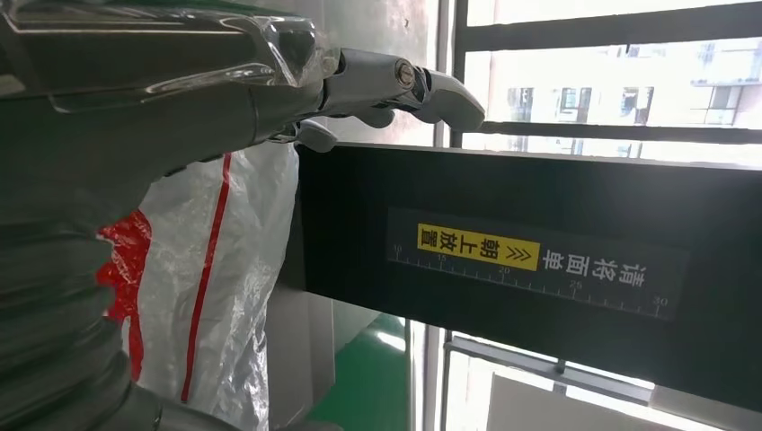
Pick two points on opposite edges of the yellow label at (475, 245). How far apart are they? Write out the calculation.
Real size: about 9.5 cm
Edge pixels: (418, 235), (538, 257)
Size in pixels = sqrt((538 - 418)^2 + (257 - 235)^2) = 122 px
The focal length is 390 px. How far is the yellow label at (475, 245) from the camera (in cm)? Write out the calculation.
Depth = focal length * real size / size in pixels = 390 * 9.5 / 122 = 30.4 cm
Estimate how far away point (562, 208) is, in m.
0.269
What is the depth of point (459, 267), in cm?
31.3
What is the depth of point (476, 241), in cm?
30.3
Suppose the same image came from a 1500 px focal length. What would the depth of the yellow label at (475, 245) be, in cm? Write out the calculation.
Depth = focal length * real size / size in pixels = 1500 * 9.5 / 122 = 116.8 cm
